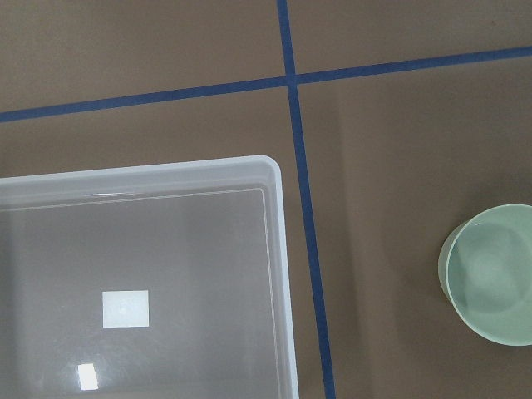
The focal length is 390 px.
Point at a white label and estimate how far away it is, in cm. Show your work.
Pixel: (125, 309)
Endpoints: (102, 310), (148, 308)
Size in the image = √((148 − 102)² + (310 − 308)²) = 46 px
Real size ≈ 4.5 cm
Depth = focal length × real size / size in the image = 390 × 4.5 / 46 = 38.2 cm
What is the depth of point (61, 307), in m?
0.38
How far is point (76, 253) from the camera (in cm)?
37.8
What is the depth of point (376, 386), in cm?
36.8
